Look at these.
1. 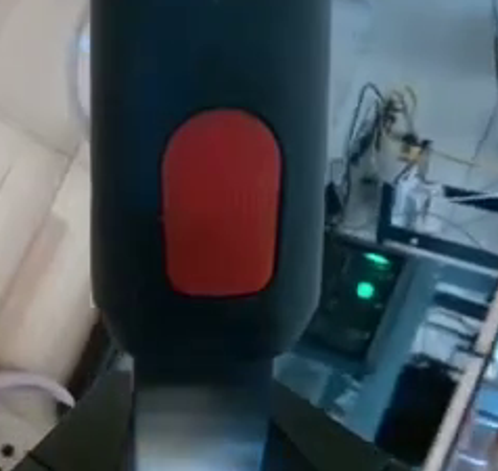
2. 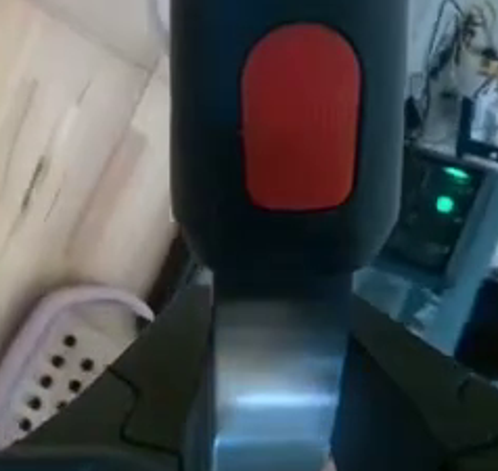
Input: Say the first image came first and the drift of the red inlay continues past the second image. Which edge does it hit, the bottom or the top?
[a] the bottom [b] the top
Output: [b] the top
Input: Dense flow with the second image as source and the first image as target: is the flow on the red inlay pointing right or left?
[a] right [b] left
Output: [b] left
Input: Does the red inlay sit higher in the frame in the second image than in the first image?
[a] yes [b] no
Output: [a] yes
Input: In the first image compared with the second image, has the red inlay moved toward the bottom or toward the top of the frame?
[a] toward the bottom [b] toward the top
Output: [a] toward the bottom
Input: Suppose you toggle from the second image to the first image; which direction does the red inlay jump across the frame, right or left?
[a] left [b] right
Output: [a] left
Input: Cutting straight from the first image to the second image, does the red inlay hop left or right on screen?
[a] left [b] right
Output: [b] right
